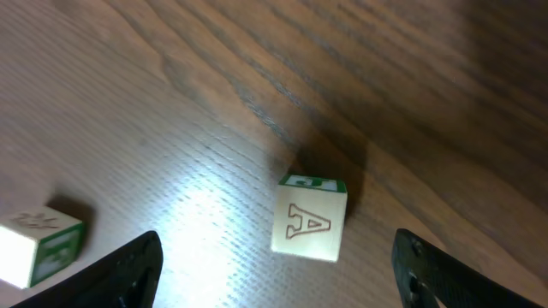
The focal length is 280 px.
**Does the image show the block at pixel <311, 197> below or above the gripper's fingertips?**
Above.

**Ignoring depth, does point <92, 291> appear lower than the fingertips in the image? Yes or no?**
Yes.

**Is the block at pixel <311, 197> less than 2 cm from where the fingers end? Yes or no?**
No.

